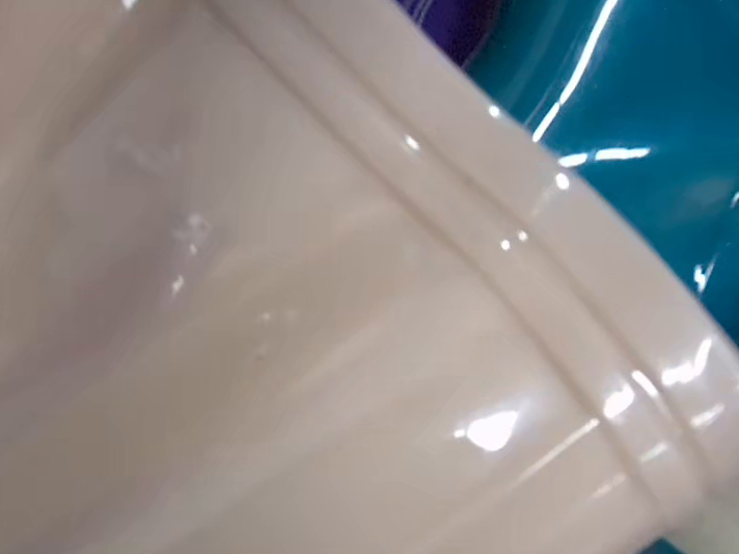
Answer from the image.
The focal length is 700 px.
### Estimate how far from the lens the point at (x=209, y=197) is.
Approx. 10.7 centimeters.

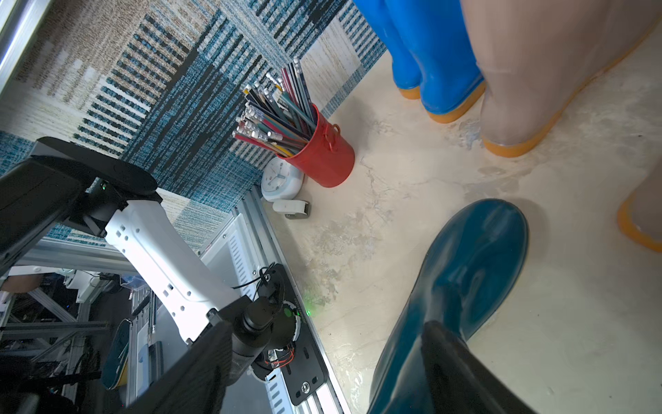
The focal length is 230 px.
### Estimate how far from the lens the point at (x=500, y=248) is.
Approx. 24.4 centimeters.

